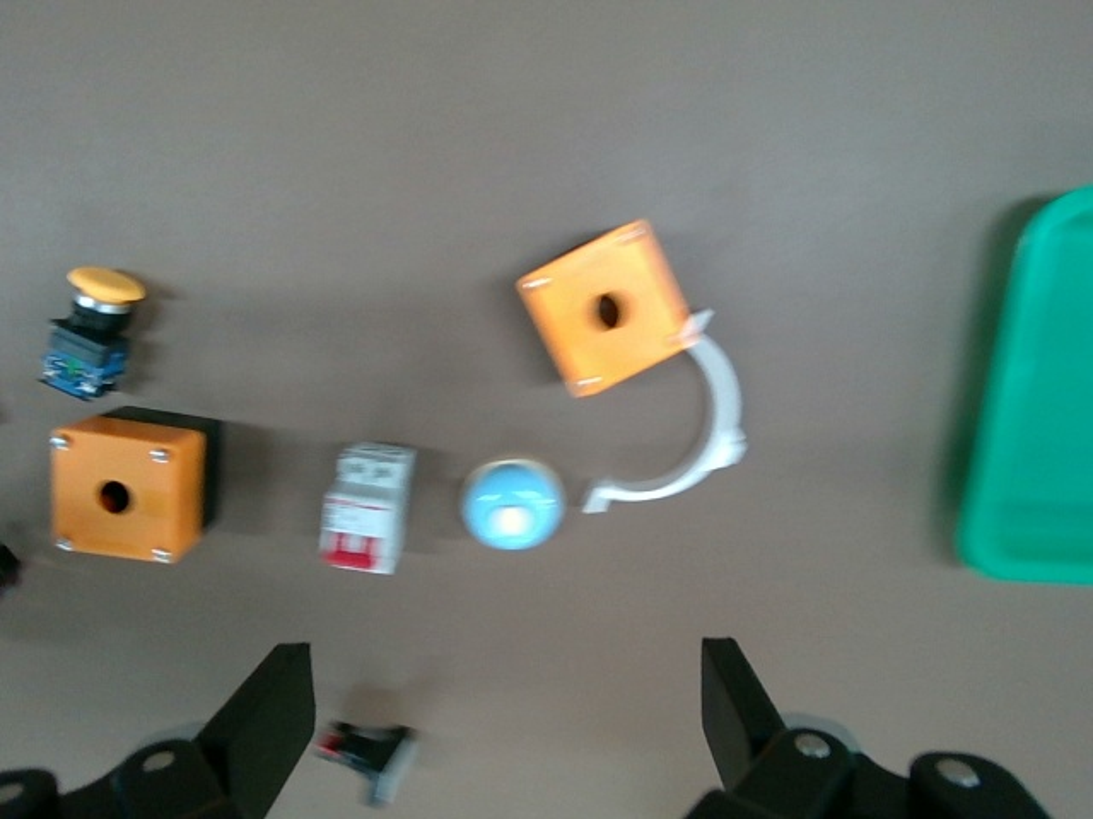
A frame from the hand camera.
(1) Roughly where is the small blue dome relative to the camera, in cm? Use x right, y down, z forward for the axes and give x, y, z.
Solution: [-2.3, 5.6, 42.6]
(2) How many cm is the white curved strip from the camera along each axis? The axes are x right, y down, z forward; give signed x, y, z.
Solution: [11.6, 2.2, 44.6]
